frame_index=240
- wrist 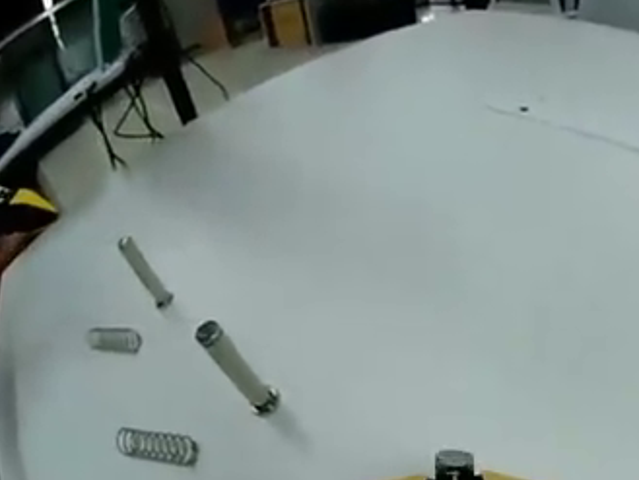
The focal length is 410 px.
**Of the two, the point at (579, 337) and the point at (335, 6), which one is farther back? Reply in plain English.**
Depth comparison of the point at (579, 337) and the point at (335, 6): the farther is the point at (335, 6).

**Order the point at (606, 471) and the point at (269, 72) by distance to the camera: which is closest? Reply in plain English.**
Checking the point at (606, 471) against the point at (269, 72), the one with less depth is the point at (606, 471).

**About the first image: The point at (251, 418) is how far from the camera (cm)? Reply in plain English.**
The point at (251, 418) sits 19.2 centimeters from the camera.

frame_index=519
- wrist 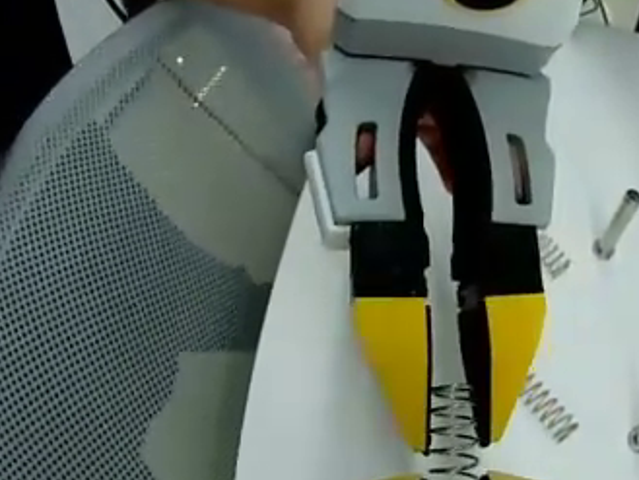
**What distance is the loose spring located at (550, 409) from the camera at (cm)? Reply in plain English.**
In this image, the depth of the loose spring located at (550, 409) is roughly 17.9 centimeters.

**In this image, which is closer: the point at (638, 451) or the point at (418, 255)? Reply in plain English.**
From the camera's viewpoint, the closer of the point at (638, 451) and the point at (418, 255) is the point at (418, 255).

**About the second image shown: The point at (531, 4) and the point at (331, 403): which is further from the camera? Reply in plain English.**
Of the point at (531, 4) and the point at (331, 403), the one farther from the camera is the point at (331, 403).

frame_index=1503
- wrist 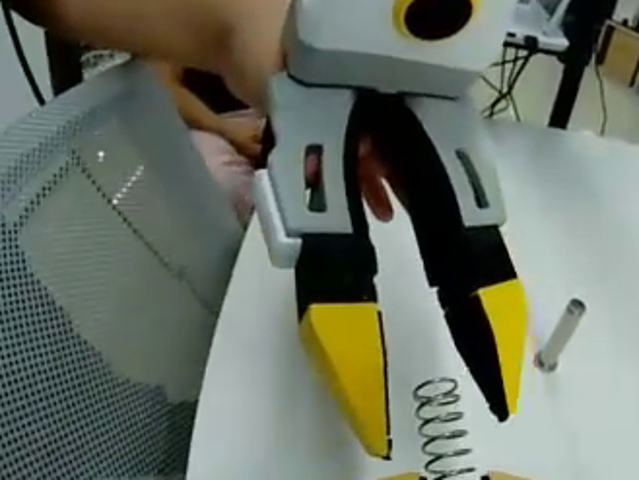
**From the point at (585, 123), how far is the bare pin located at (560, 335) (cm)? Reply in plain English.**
As the crow flies, the point at (585, 123) to the bare pin located at (560, 335) is 326.7 centimeters.

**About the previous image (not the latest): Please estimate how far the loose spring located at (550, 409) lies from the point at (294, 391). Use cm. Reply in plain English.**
The estimated distance from the point at (294, 391) to the loose spring located at (550, 409) is 14.3 centimeters.

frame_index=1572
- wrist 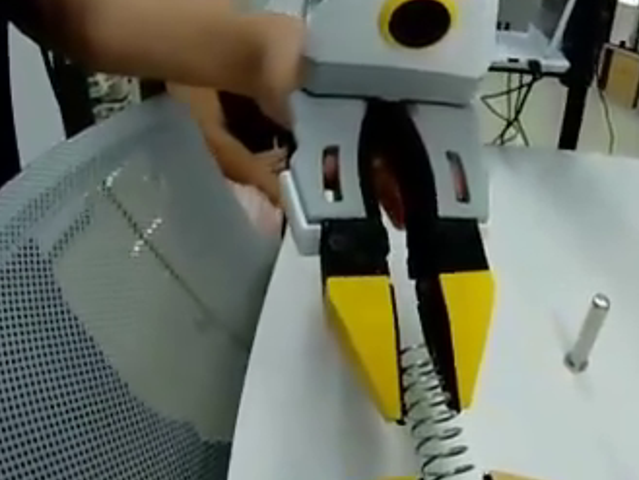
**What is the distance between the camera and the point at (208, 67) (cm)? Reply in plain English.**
Seen from the camera, the point at (208, 67) lies at a depth of 24.2 centimeters.

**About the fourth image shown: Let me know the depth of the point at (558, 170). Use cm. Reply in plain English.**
The point at (558, 170) lies at roughly 48.5 centimeters from the camera.

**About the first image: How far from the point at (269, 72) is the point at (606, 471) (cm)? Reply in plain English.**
The vector from the point at (606, 471) to the point at (269, 72) has a length of 451.1 centimeters.

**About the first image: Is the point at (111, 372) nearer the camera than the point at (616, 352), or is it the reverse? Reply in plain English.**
Weighing the point at (111, 372) against the point at (616, 352) for camera distance, the nearer is the point at (616, 352).

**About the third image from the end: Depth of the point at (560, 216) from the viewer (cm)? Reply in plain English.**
The distance between the lens and the point at (560, 216) is 25.3 centimeters.

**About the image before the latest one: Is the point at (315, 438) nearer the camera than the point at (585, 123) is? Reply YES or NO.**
YES

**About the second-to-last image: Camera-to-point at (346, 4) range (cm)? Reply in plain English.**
The z-distance from the camera to the point at (346, 4) is 11.5 centimeters.

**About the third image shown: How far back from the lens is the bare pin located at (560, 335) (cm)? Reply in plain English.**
The bare pin located at (560, 335) appears at a camera distance of 20.5 centimeters.

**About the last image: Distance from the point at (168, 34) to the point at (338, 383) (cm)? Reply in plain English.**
The straight-line distance between the point at (338, 383) and the point at (168, 34) is 25.1 centimeters.

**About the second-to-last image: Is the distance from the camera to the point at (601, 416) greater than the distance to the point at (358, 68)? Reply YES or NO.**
YES

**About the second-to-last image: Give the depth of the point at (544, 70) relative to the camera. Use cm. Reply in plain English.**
From the lens, the point at (544, 70) is about 342.5 centimeters away.

